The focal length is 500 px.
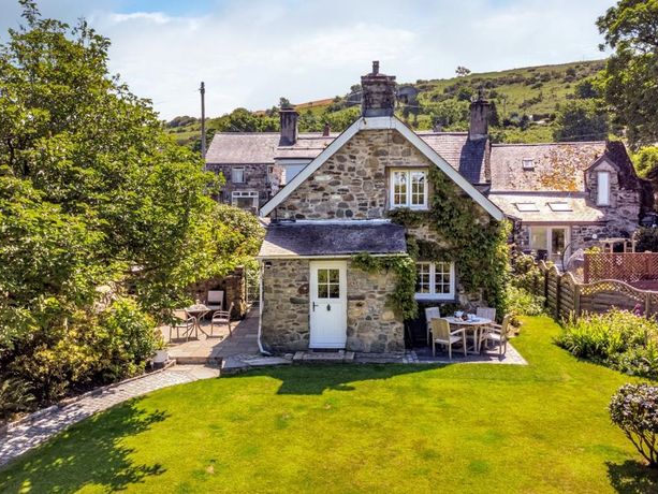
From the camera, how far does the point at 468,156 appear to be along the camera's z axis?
24.5 metres

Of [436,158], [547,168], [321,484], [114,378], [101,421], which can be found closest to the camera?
[321,484]

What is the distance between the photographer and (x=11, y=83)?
1114 centimetres

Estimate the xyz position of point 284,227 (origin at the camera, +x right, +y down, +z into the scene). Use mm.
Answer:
(-1358, -621, 15753)

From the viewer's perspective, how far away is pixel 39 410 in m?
11.1

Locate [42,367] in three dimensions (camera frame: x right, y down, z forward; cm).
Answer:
(-642, 271, 1159)

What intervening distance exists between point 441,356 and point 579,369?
3628 millimetres

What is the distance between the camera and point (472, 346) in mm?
14807

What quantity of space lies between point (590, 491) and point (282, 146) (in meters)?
26.9

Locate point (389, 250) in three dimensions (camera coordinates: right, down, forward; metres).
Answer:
(1.71, 0.11, 14.16)

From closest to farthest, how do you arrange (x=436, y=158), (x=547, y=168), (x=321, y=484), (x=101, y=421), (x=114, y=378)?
(x=321, y=484), (x=101, y=421), (x=114, y=378), (x=436, y=158), (x=547, y=168)

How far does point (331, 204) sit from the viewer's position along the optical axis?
52.1ft

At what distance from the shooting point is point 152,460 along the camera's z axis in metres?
8.98

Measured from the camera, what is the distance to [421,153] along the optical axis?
15391 millimetres

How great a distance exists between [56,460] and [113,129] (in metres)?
7.47

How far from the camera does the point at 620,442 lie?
896cm

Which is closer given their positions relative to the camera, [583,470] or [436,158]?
[583,470]

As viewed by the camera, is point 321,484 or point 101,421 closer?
point 321,484

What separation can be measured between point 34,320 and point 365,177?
32.2 feet

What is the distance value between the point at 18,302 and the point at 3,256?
3.31 feet

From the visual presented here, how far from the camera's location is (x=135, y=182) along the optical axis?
11.5 meters

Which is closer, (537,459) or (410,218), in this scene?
(537,459)

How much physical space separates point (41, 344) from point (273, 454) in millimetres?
6689
